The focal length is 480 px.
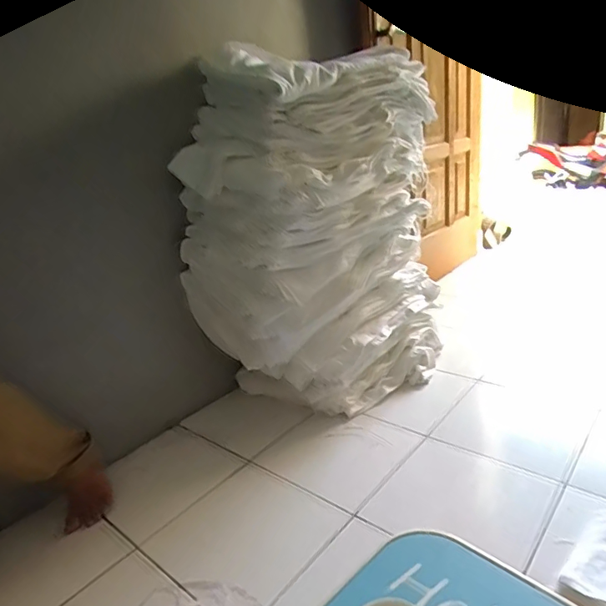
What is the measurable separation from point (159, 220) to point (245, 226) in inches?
10.26

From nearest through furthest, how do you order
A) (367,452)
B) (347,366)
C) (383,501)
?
(383,501) < (367,452) < (347,366)

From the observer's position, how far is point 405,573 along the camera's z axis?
0.523 m

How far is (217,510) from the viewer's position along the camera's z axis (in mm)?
1007

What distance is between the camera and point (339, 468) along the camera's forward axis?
3.586 ft

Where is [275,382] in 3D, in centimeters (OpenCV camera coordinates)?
(-7.7, 22.7, 136.8)

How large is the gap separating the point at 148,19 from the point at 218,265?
0.540 meters

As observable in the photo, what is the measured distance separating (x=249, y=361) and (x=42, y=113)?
0.730 metres

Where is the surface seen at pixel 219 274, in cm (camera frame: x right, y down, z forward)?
(-21.2, -7.4, 122.8)

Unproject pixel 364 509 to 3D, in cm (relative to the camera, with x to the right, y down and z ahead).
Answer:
(12.5, 42.2, 98.2)

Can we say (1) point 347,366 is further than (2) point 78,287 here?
Yes

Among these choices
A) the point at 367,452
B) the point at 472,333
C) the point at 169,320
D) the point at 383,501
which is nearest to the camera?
the point at 383,501

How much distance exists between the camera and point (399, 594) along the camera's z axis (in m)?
0.502

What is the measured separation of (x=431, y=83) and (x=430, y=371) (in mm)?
1175

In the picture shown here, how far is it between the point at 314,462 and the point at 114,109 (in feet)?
2.791

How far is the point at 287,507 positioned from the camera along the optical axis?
100.5 cm

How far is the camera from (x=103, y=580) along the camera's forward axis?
881 millimetres

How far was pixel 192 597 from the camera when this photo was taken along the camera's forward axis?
0.813 meters

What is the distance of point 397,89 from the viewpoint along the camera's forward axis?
48.92 inches

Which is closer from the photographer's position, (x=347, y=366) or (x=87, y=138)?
(x=87, y=138)

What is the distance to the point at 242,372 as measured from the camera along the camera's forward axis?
1.414m

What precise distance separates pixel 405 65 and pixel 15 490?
1465mm
